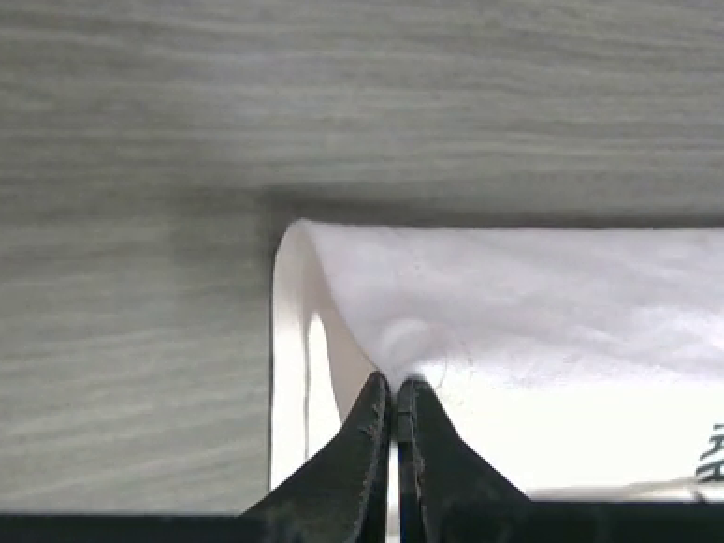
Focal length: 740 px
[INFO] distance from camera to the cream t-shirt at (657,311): 23.9 centimetres
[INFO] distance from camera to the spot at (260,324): 20.4 centimetres
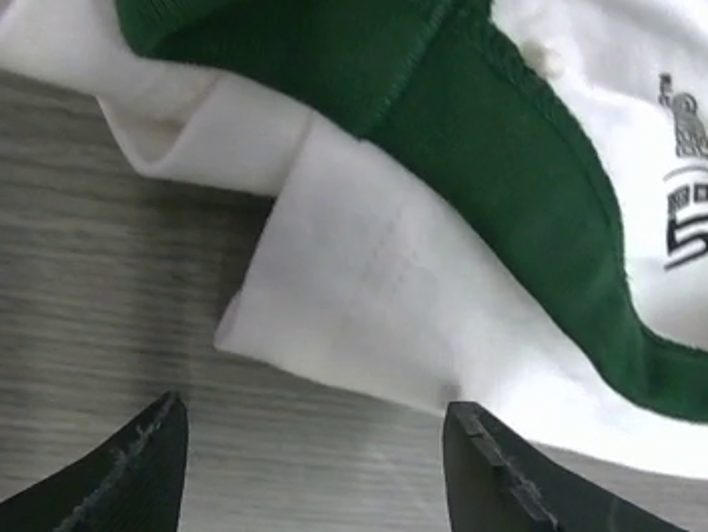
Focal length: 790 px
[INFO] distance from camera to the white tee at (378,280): 13.6 centimetres
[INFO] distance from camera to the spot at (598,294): 13.2 centimetres
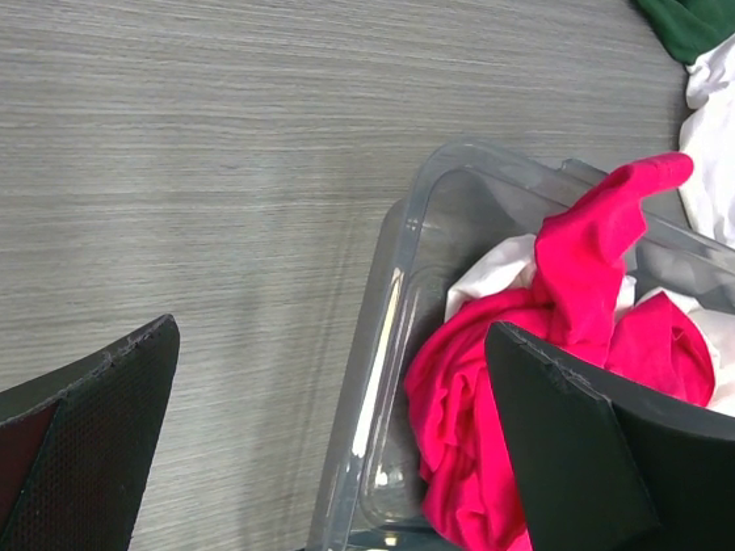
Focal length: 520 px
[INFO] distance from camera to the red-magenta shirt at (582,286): 33.0 centimetres
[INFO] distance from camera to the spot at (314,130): 33.6 centimetres
